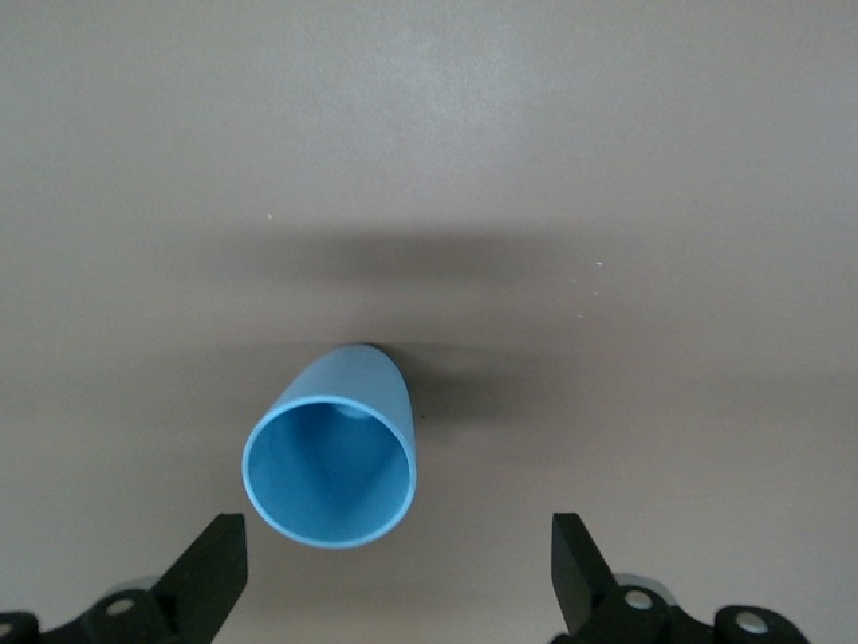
Question: Fingertips to the blue cup at x=331, y=463: how far? Tell me briefly.
Answer: About 148 mm.

